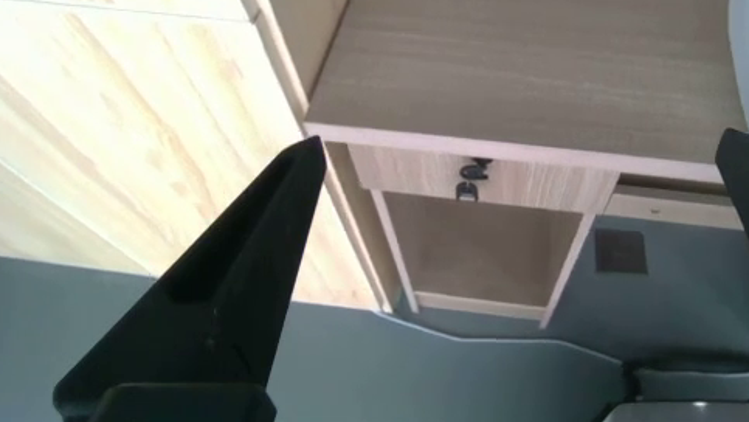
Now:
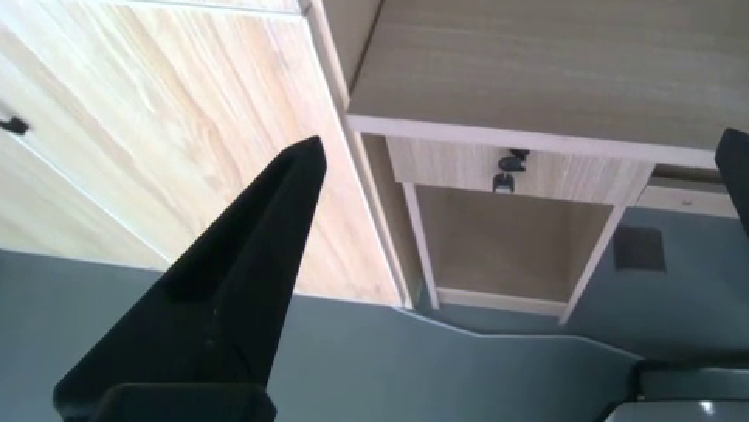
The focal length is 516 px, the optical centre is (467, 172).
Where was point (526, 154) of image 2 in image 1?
[488, 163]
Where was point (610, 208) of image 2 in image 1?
[580, 216]
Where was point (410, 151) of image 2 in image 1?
[373, 159]
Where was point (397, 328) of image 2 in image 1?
[377, 331]
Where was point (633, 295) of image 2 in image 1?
[614, 299]
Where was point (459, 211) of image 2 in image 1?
[439, 215]
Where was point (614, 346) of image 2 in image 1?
[594, 351]
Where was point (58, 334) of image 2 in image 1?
[32, 339]
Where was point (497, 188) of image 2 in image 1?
[460, 196]
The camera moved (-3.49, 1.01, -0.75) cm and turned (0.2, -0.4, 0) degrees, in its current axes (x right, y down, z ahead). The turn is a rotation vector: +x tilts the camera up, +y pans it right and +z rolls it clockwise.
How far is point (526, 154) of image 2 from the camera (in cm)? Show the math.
Match in image 1: (488, 163)
Lens distortion: small
Without the rotation = (488, 163) rotated by (-0.2, 0.4, 0) degrees = (492, 165)
Shift in x = 492 - 526 = -34 px
Pixels from centre = 492 - 467 = 25 px
Depth = (focal length · move right - pixels from centre · move ahead) / shift = (516 · (-3.49) - 25 · (-0.75)) / (-34) = (-1800.84 - (-18.75)) / (-34) = -1782.09 / (-34) = 52.4 cm
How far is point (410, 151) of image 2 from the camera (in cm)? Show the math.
Match in image 1: (373, 159)
Lens distortion: small
Without the rotation = (373, 159) rotated by (-0.2, 0.4, 0) degrees = (377, 161)
Shift in x = 377 - 410 = -33 px
Pixels from centre = 377 - 467 = -90 px
Depth = (focal length · move right - pixels from centre · move ahead) / shift = (516 · (-3.49) - (-90) · (-0.75)) / (-33) = (-1800.84 - 67.5) / (-33) = -1868.34 / (-33) = 56.6 cm
